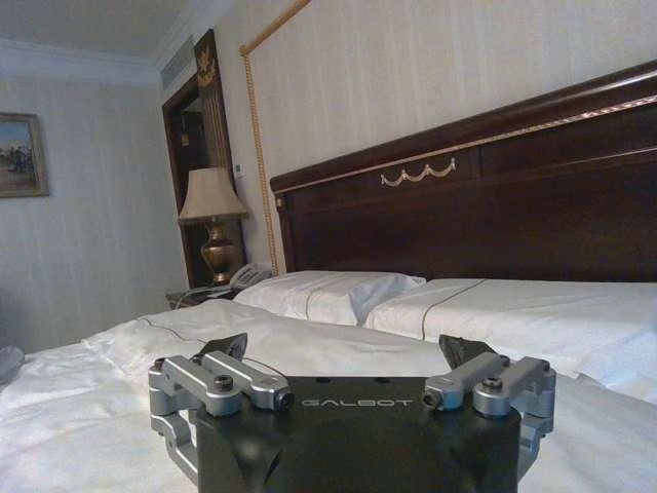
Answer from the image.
- measured depth of the spot at pixel 143,175: 3.50 meters
- d(the spot at pixel 525,38, the spot at pixel 340,302): 0.99 meters
- nearest pick (the spot at pixel 512,84, the spot at pixel 363,169): The spot at pixel 512,84
